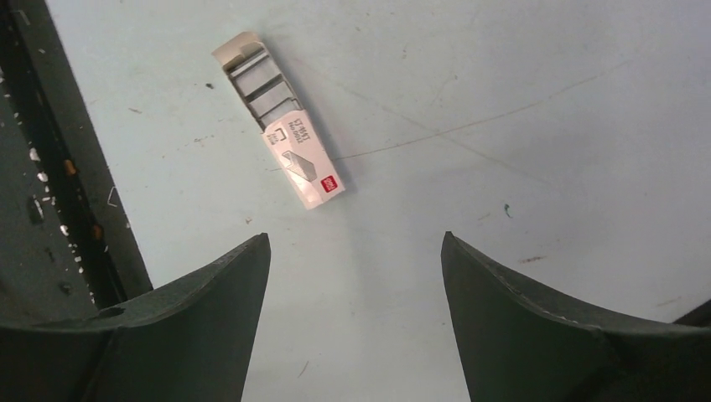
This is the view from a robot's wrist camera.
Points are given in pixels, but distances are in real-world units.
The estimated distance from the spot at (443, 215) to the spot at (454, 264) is 5.2 in.
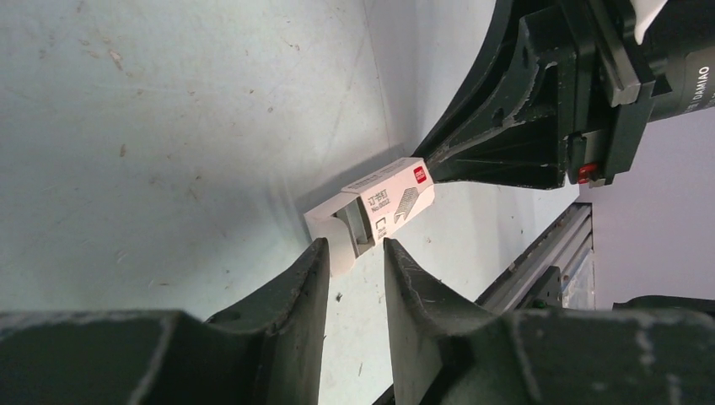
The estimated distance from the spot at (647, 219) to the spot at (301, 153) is 23.2 in.
